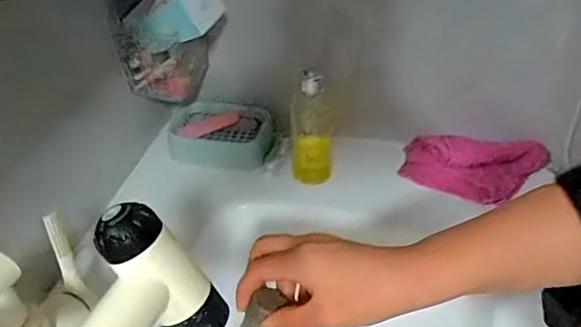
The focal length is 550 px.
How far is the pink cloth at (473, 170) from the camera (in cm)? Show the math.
Endpoints: (404, 155), (549, 164)
Physical span ~ 17.1 cm
Span in the image = sqrt((549 - 404)**2 + (164 - 155)**2) = 145 px
Distance = focal length * physical span / span in the image = 550 * 17.1 / 145 = 64.9 cm
